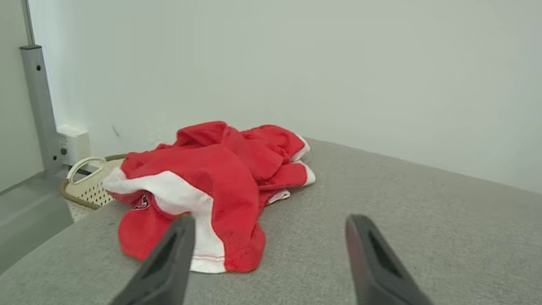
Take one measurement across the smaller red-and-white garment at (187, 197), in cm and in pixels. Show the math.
Physical size ≈ 16.1 cm
Edges: (115, 197), (287, 197)
Size in pixels = 287 - 115 = 172 px
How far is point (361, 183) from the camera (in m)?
0.42
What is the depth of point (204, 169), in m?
0.30
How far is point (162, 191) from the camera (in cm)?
30.6
